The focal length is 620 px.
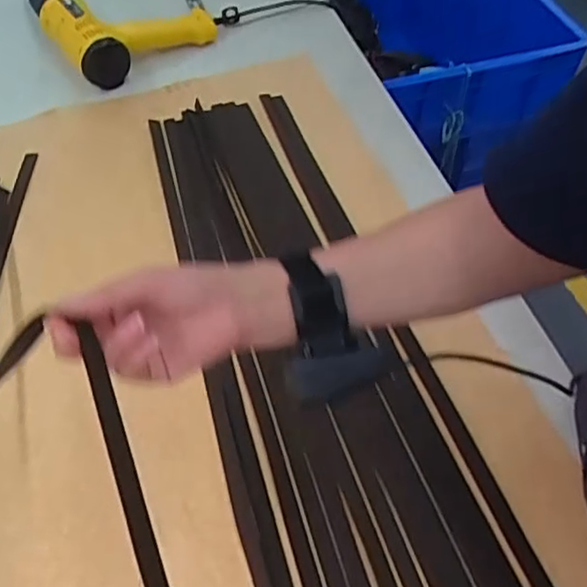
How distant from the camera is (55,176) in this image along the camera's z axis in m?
0.76

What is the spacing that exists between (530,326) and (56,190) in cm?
55.6

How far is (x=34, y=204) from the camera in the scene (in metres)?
0.73

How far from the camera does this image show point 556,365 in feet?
1.96

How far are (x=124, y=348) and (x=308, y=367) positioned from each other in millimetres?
123

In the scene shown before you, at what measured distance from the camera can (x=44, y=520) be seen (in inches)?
20.54

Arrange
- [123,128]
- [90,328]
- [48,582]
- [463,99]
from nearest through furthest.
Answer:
[90,328], [48,582], [123,128], [463,99]

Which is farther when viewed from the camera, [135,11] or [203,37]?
[135,11]

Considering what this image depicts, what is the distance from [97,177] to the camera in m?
0.76

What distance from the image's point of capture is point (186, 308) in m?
0.40

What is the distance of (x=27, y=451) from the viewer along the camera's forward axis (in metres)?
0.55

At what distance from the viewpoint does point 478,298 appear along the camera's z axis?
1.451ft

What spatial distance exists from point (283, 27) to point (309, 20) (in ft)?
0.14

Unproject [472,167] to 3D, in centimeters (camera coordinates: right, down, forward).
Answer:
(40.5, -28.6, 140.4)

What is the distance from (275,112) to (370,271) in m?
0.44

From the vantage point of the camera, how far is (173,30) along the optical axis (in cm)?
81.8

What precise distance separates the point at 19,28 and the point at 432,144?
830 mm

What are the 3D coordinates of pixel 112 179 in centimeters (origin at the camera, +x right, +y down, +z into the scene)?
(-22.5, -14.2, 76.4)

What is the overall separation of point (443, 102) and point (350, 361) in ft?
3.14

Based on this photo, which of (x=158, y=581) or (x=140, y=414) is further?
(x=140, y=414)

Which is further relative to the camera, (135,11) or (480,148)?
(480,148)

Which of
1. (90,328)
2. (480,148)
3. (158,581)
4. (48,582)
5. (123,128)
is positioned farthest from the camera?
(480,148)

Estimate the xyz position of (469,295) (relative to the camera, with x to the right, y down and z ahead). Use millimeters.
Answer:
(123, 1, 439)
